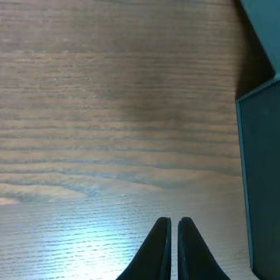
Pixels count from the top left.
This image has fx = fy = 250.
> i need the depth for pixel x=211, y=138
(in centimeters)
25.6 centimeters
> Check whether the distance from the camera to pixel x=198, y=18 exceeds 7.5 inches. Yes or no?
yes
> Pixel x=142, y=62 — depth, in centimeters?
25.9 centimeters
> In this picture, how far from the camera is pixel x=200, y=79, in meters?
0.259 meters
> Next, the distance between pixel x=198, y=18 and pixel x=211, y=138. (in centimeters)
12.9 centimeters
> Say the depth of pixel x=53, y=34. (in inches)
10.2 inches
